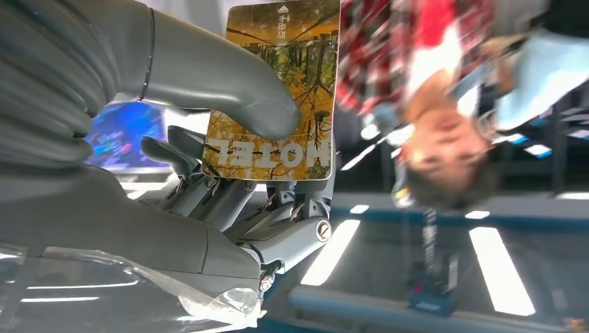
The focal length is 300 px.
Q1. Estimate depth: point (421, 282). Answer in m.
A1. Approximately 2.00 meters.

